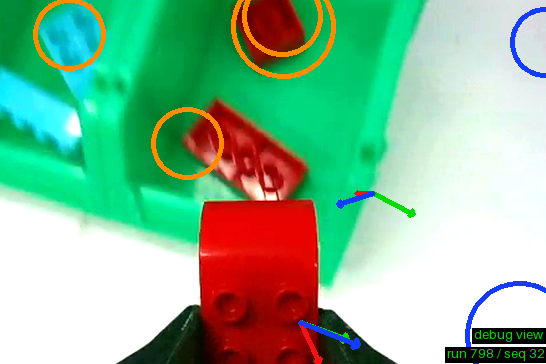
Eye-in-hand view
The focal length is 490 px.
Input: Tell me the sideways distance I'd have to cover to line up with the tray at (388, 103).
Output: Roughly 5.4 cm right for the tray at (388, 103).
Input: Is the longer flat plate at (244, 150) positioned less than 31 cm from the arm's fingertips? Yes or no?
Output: yes
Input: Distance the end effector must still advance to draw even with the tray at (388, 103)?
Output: The tray at (388, 103) is 10.0 cm ahead.
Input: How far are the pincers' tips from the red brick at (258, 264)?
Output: About 2.7 cm.
